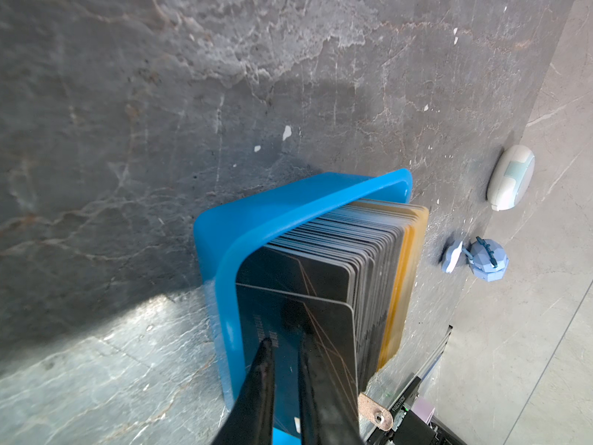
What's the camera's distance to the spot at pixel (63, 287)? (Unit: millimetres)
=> 72
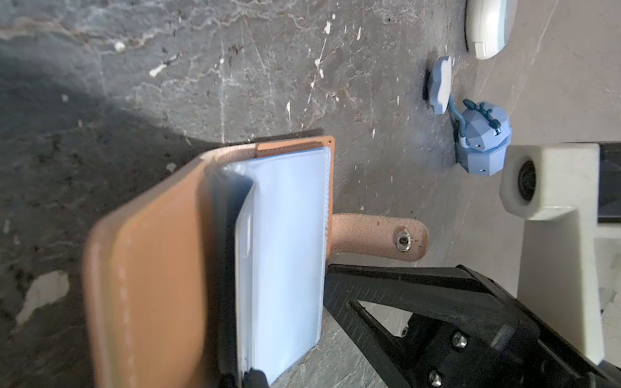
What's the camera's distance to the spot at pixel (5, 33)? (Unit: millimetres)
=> 57
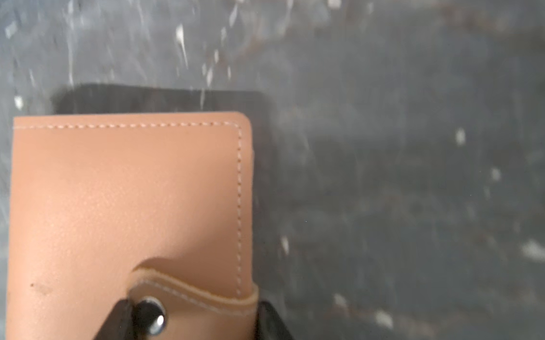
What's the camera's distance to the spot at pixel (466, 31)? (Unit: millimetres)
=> 98
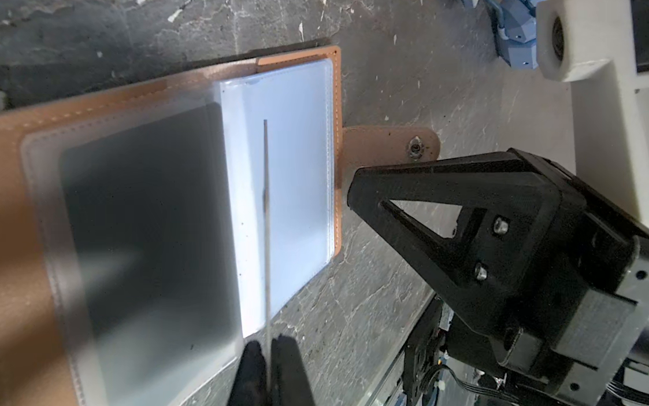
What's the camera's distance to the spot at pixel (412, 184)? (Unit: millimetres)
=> 184
